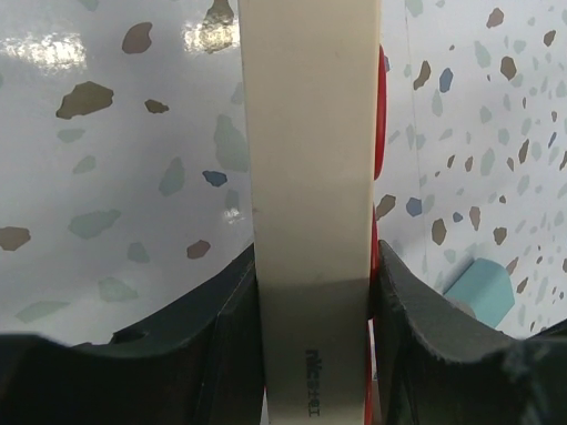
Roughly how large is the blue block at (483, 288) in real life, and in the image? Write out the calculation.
Physical size ~ 4.3 cm
Opposite edges: (464, 273), (509, 309)
Size in pixels = sqrt((509 - 464)**2 + (309 - 273)**2) = 58 px
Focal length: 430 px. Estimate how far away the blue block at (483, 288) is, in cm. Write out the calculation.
Depth = focal length * physical size / size in pixels = 430 * 4.3 / 58 = 31.9 cm
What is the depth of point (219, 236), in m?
0.191
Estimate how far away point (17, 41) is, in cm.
13.7
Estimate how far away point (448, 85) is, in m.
0.274
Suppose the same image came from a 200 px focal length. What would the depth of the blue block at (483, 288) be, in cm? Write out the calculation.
Depth = focal length * physical size / size in pixels = 200 * 4.3 / 58 = 14.8 cm
